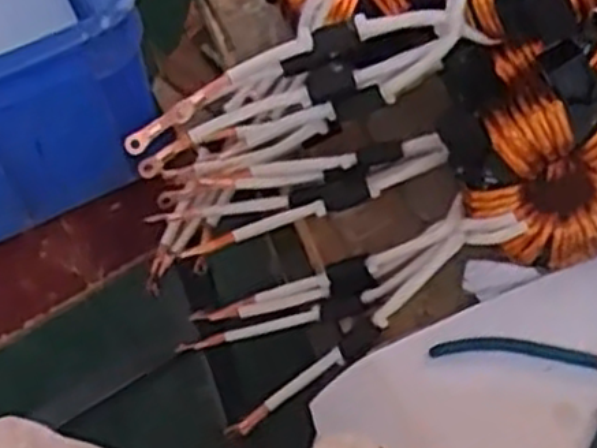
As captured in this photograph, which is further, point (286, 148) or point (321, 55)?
point (286, 148)

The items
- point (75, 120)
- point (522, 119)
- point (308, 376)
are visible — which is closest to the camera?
point (522, 119)

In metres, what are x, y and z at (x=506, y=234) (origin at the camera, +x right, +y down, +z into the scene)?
(0.132, 0.007, 0.602)

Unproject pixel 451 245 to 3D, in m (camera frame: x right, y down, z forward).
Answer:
(0.101, 0.014, 0.623)

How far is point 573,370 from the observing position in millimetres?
589

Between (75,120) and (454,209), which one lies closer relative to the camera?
(454,209)

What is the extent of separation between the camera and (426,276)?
0.620 meters

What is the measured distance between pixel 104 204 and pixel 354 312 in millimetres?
272

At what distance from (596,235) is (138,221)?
0.387m

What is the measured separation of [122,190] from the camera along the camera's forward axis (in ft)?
2.655

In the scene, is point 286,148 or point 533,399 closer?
point 533,399

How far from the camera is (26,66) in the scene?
0.645 meters

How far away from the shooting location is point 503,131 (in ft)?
1.927

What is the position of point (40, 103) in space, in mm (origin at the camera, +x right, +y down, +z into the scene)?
(-187, -87, 687)

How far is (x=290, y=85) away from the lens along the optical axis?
0.609 metres

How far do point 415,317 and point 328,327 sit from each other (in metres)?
0.061

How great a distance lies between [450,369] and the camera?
0.599 m

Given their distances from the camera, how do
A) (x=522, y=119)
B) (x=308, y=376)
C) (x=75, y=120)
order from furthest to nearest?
(x=75, y=120) → (x=308, y=376) → (x=522, y=119)

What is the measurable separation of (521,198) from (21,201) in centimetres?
40.5

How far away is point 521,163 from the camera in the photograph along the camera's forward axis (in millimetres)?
595

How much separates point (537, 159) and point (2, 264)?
1.454ft

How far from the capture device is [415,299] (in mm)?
634

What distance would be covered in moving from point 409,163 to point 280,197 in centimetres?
9.0
